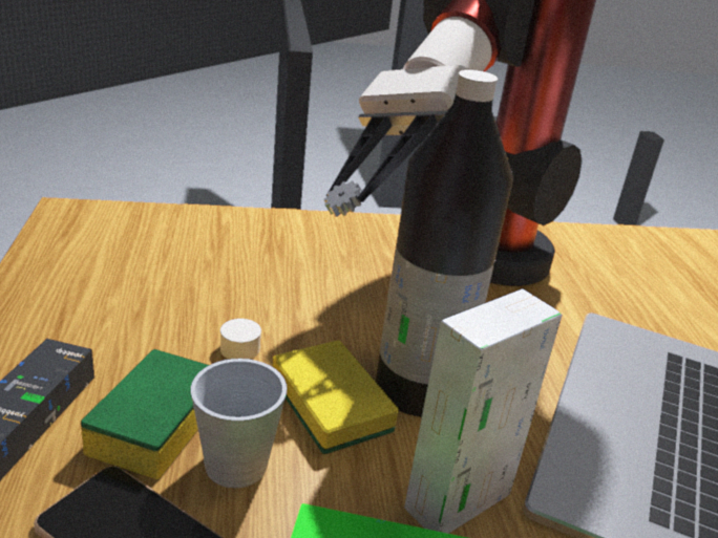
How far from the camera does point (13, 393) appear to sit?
59.0 centimetres

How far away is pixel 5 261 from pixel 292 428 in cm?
42.0

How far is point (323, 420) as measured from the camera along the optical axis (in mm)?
611

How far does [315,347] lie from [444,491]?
0.724ft

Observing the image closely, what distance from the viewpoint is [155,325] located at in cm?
74.8

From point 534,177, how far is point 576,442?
1.039 ft

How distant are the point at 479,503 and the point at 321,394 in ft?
0.541

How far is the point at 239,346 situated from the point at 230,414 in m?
0.113

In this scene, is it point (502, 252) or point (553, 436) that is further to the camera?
point (502, 252)

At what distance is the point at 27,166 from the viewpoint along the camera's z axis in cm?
253.9

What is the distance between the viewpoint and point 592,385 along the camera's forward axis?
71.9 cm

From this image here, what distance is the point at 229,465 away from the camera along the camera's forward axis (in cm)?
55.5

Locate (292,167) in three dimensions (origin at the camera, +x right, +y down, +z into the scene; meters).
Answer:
(-0.140, -0.214, 1.494)

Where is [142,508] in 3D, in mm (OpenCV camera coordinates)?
(-161, 178, 537)

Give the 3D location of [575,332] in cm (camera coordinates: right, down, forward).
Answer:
(25.1, 7.4, 82.2)

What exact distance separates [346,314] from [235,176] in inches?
76.56

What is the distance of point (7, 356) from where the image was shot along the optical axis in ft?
2.238

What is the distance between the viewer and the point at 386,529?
0.524 metres

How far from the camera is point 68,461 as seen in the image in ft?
1.898
